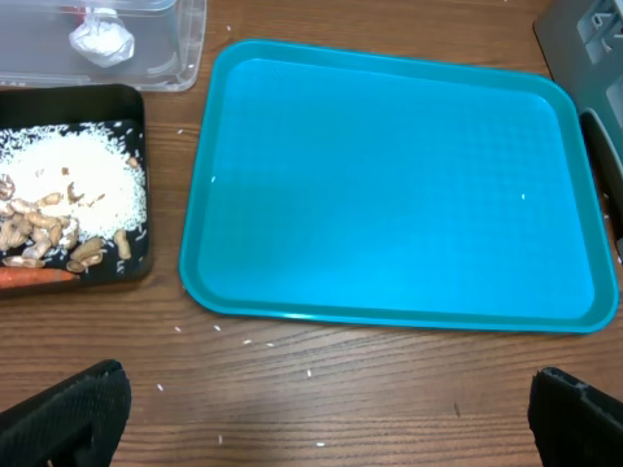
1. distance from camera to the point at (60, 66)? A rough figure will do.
0.42 m
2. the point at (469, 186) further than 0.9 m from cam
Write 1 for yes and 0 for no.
0
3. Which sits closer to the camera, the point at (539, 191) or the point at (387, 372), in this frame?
The point at (387, 372)
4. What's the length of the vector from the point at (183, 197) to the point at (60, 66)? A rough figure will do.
0.18 m
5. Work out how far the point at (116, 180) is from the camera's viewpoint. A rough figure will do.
0.40 m
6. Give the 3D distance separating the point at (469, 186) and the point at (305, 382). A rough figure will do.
0.26 m
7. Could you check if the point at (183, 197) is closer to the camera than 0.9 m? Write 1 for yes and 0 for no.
1
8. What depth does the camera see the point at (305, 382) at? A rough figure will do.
0.35 m
